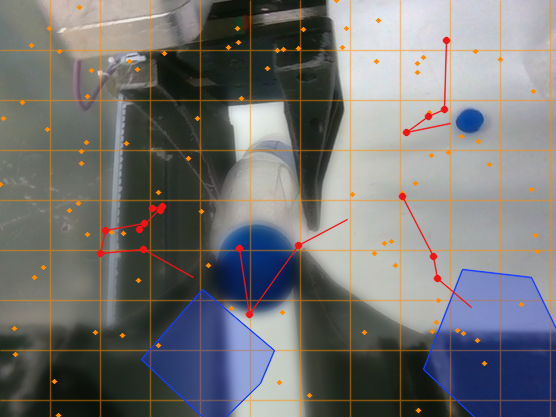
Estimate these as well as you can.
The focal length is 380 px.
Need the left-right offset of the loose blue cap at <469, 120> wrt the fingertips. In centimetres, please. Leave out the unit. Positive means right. +26.8
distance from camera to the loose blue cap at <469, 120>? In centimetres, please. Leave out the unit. 47.6
